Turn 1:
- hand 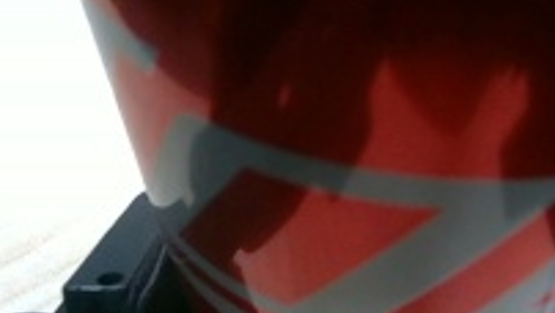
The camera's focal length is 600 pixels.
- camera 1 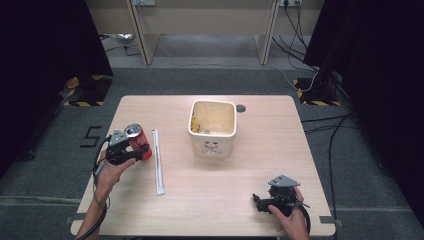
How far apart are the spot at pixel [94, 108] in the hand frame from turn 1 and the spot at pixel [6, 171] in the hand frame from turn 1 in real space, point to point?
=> Roughly 42 mm.
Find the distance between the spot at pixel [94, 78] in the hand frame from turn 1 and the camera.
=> Roughly 262 mm.
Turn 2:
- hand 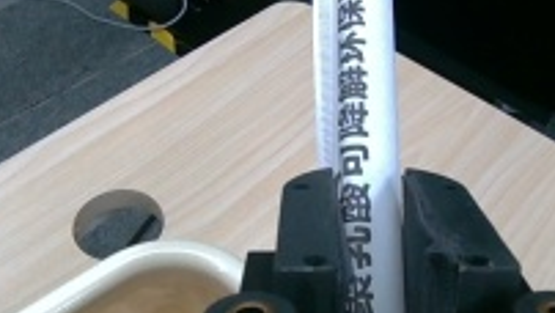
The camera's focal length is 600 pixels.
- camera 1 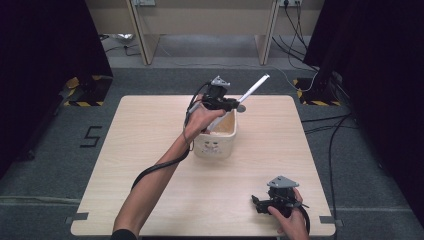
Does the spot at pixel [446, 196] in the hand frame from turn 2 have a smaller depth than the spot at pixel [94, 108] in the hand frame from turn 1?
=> Yes.
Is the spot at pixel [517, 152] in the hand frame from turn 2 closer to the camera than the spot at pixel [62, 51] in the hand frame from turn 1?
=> No.
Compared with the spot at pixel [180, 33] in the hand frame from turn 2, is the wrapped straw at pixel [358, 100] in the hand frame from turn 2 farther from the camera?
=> No.
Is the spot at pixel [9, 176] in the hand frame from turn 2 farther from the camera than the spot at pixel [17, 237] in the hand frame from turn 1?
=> Yes.
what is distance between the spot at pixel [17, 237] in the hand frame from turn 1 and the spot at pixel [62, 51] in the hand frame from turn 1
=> Roughly 100 mm.
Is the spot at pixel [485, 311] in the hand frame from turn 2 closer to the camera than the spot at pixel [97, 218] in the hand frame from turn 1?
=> Yes.
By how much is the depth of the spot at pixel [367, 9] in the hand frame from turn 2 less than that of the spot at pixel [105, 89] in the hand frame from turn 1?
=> 131 mm.
